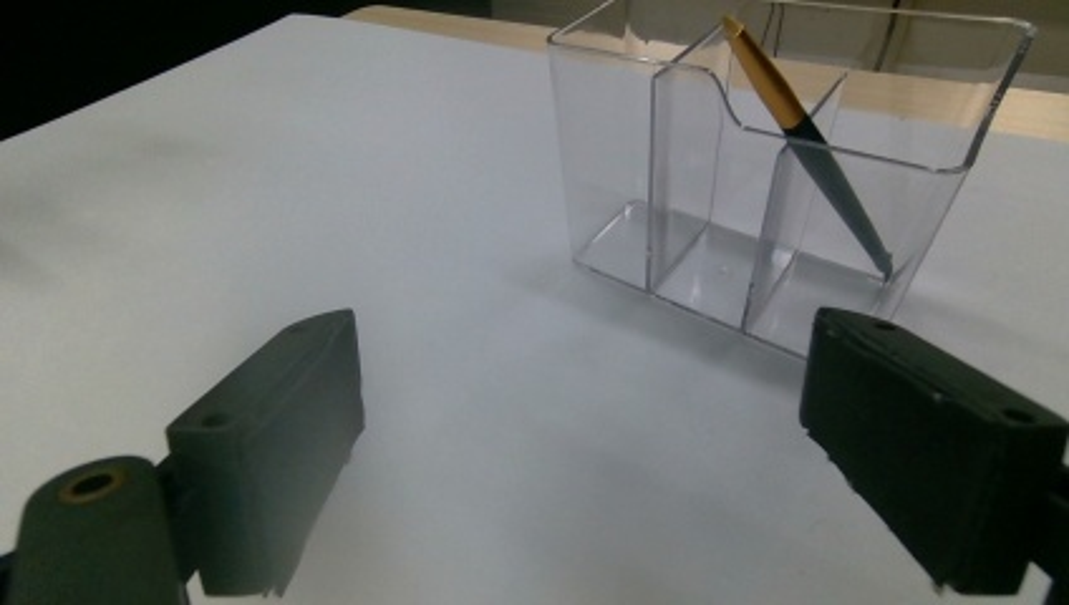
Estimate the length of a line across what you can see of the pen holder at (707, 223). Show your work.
True size ≈ 12.4 cm
Edge pixels: (564, 160), (956, 190)
Apparent size = √((956 - 564)² + (190 - 160)²) = 393 px
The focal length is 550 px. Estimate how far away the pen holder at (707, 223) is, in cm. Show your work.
Depth = focal length × true size / apparent size = 550 × 12.4 / 393 = 17.4 cm
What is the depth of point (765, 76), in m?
0.137
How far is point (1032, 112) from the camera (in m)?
0.327
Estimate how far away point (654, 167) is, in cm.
18.8
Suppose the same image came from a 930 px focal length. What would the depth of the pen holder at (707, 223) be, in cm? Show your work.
Depth = focal length × true size / apparent size = 930 × 12.4 / 393 = 29.3 cm
